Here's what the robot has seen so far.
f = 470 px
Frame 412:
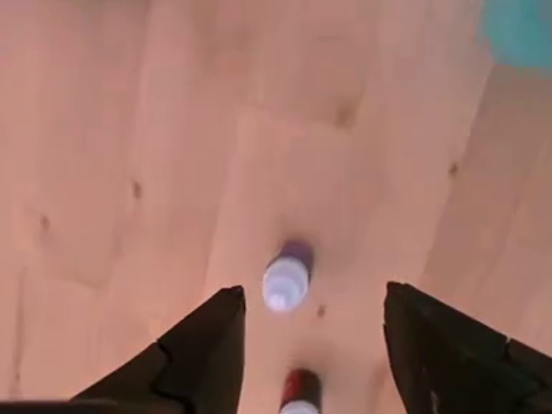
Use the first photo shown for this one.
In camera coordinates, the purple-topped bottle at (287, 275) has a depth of 0.196 m.
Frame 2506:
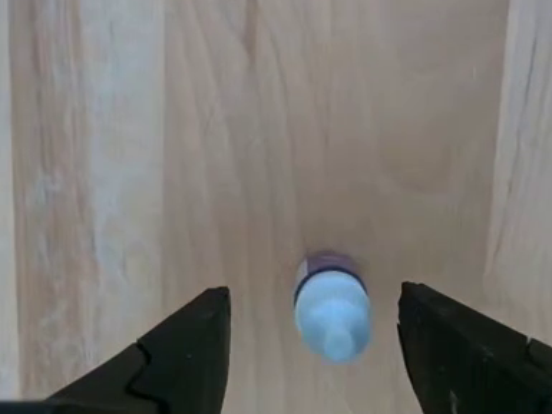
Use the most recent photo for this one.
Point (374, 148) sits 0.140 m from the camera.
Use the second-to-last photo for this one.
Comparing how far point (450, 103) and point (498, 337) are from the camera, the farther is point (450, 103).
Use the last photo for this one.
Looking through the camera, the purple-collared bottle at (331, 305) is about 0.112 m away.
